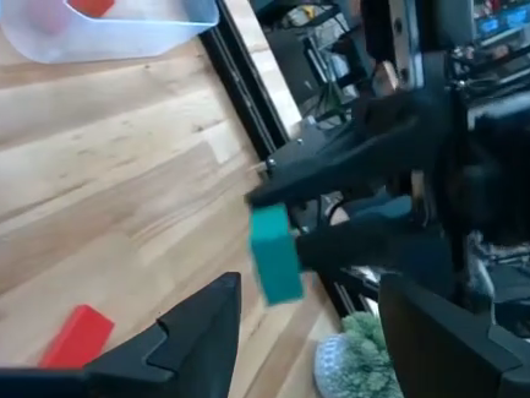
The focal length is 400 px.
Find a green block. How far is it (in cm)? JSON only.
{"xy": [273, 251], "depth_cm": 13.8}
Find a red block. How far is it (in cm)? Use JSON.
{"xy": [77, 343], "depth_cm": 28.4}
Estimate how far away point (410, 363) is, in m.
0.088
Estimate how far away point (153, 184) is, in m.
0.397
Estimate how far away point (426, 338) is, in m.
0.081
